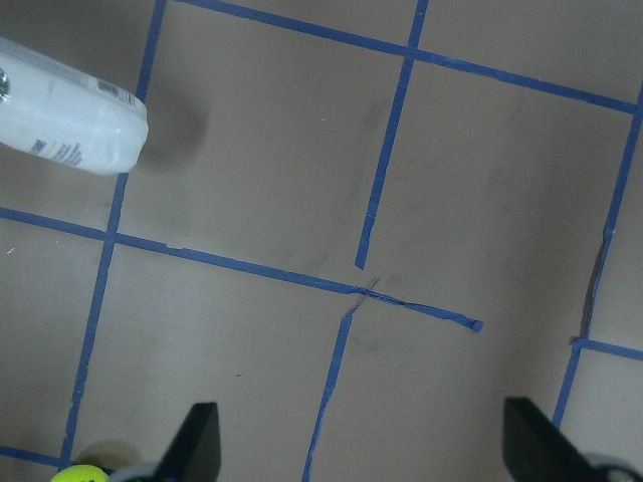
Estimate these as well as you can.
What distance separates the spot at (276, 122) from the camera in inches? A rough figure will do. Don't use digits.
eighteen inches
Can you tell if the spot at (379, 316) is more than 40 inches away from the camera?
no
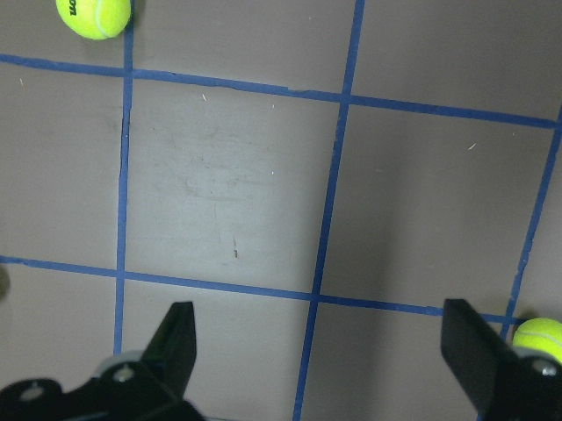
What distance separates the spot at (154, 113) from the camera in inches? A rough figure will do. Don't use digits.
eighteen inches
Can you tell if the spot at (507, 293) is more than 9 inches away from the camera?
yes
